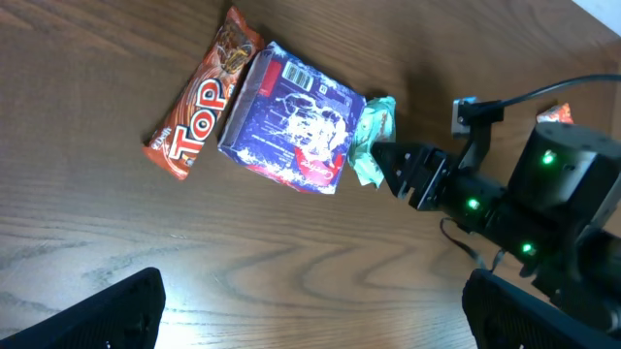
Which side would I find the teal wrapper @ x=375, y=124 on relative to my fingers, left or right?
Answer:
right
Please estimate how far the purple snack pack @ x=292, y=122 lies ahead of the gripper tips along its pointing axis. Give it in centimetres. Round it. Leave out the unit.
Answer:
24
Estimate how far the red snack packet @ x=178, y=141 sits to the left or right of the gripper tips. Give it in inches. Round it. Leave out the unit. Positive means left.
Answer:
5
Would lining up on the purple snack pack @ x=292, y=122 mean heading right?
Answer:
no
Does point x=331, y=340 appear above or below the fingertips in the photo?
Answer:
below
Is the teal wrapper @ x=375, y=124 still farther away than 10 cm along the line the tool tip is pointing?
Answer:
yes
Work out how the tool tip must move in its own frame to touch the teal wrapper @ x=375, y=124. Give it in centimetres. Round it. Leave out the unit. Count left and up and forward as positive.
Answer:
(-8, -4, 31)
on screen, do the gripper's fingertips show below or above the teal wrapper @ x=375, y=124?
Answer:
below
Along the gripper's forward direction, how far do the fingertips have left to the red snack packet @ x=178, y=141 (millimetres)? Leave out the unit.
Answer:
215
